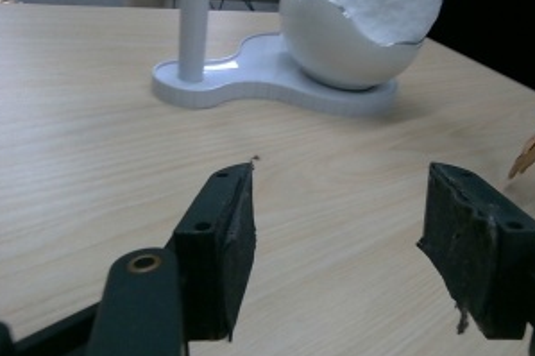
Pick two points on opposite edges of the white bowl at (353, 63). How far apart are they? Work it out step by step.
Real size ≈ 11.8 cm
Opposite edges: (280, 0), (392, 77)
Size in pixels = √((392 - 280)² + (77 - 0)²) = 136 px
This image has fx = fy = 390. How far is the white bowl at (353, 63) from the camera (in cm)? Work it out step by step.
Depth = focal length × real size / size in pixels = 390 × 11.8 / 136 = 33.8 cm
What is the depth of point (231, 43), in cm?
43.2
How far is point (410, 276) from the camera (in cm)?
20.9
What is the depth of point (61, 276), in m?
0.162
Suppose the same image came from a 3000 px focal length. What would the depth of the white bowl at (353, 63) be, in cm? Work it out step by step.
Depth = focal length × real size / size in pixels = 3000 × 11.8 / 136 = 260.3 cm
